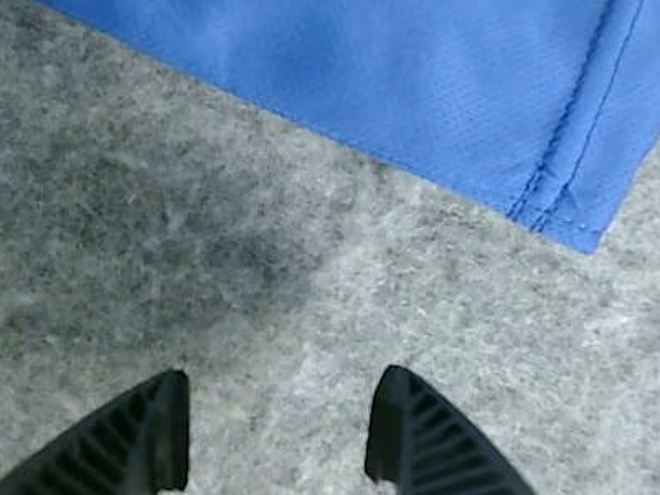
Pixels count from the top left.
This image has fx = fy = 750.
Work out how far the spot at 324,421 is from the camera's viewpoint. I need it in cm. 15.8 cm
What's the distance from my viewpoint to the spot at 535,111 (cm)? 16.2 cm
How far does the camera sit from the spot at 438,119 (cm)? 15.9 cm
